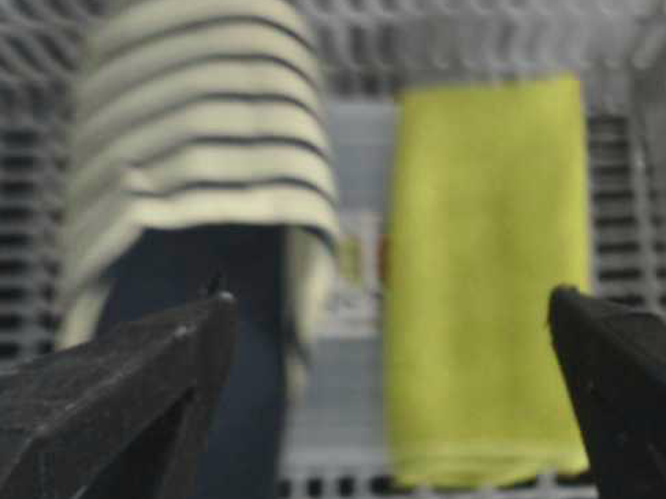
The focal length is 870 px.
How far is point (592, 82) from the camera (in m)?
0.448
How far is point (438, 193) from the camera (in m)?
0.335
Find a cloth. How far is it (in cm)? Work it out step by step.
Position in the image: (488, 263)
Endpoints: (487, 84), (487, 487)
Size in the image = 487 − 84 = 403 px
Actual size ≈ 15.3 cm
Distance from the camera = focal length × actual size ÷ size in the image = 870 × 15.3 ÷ 403 = 33.0 cm
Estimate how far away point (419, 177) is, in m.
0.338
